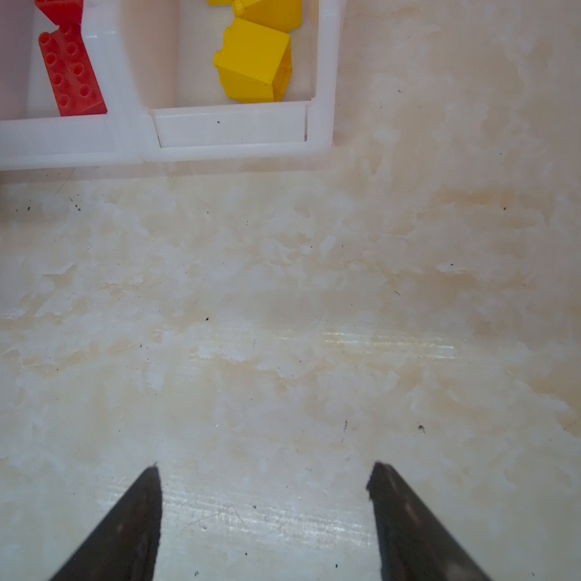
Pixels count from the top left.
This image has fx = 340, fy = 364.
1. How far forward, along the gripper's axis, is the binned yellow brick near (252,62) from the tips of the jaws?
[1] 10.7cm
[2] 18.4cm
[2]
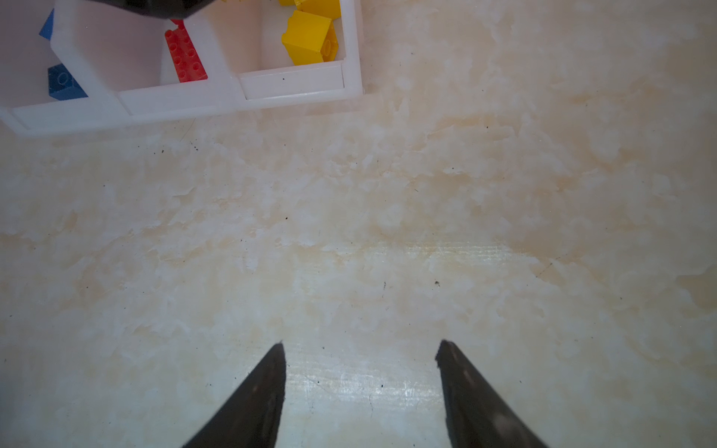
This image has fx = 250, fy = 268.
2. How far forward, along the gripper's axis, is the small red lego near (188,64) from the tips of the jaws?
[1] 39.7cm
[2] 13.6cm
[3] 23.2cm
[3]
